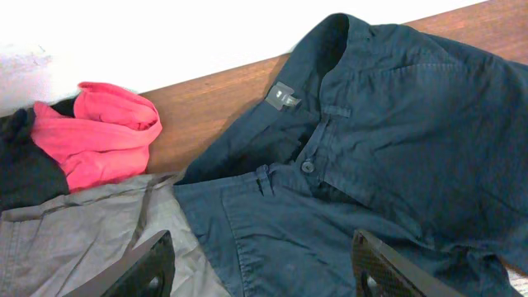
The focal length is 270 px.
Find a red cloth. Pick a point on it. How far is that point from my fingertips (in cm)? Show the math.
Where the fingertips would meet: pixel (261, 244), depth ~ 9.5 cm
Red cloth: pixel (96, 143), depth ~ 39.3 cm
Ahead = object depth - fingertip depth = 39.3 - 9.5 = 29.8 cm
Right of the fingertips ~ -24.8 cm
Down from the fingertips ~ -4.3 cm
Distance = sqrt(ahead**2 + right**2 + down**2) = sqrt(29.8**2 + (-24.8)**2 + (-4.3)**2) = 39.0 cm
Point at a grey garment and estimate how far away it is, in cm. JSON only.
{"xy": [67, 236], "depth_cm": 34.6}
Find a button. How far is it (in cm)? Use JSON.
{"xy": [307, 167], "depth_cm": 37.0}
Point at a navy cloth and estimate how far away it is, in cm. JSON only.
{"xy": [391, 157], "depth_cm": 36.7}
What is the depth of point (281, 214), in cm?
35.5
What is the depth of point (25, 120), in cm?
39.8
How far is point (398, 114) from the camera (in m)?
0.378
